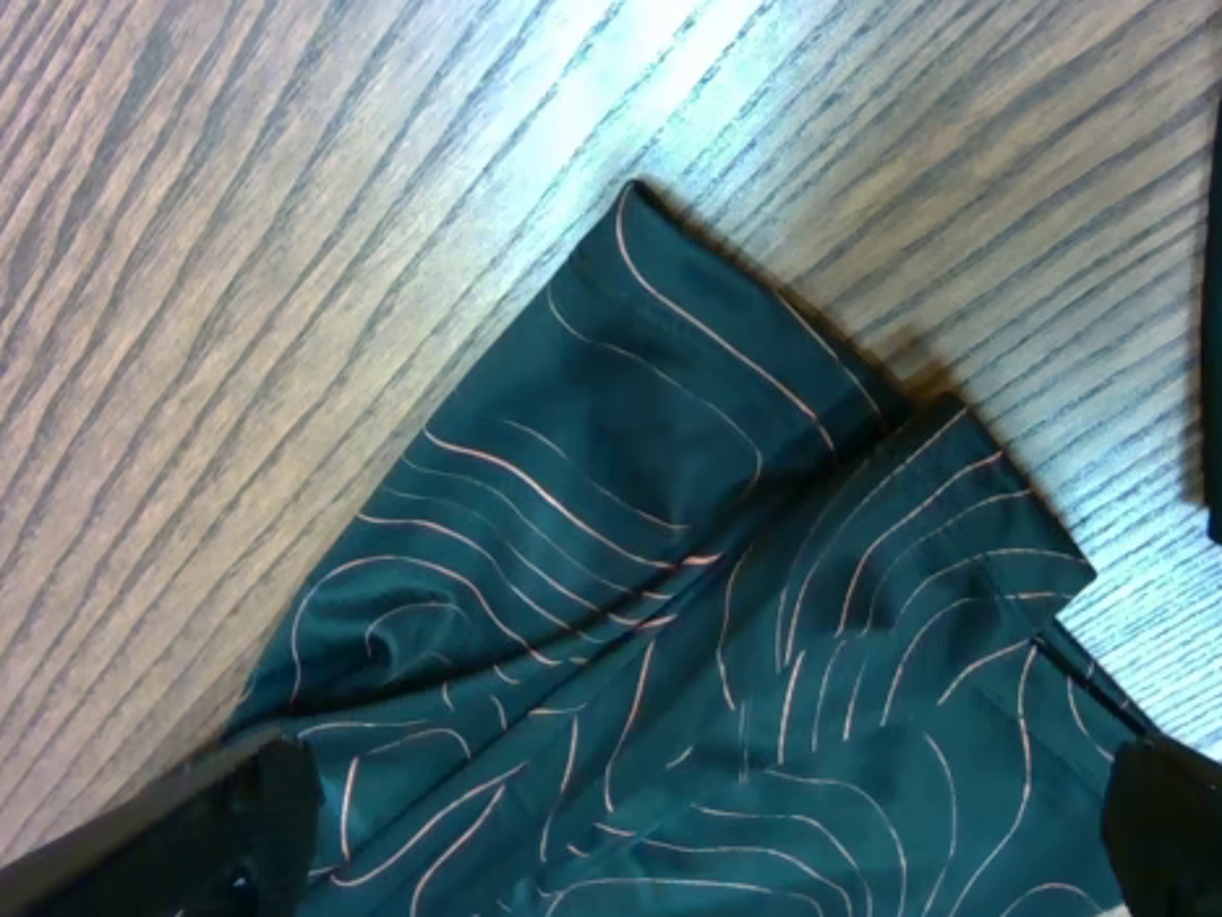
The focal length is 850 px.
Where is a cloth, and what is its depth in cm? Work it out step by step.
Position in the image: (680, 680)
Opposite edges: (319, 564), (1090, 564)
Span in the image = 1090 - 319 = 771 px
Real span ≈ 18.5 cm
Distance from the camera = focal length · real span / span in the image = 850 · 18.5 / 771 = 20.4 cm
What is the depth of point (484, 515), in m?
0.204
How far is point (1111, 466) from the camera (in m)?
0.186
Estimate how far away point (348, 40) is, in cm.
16.9
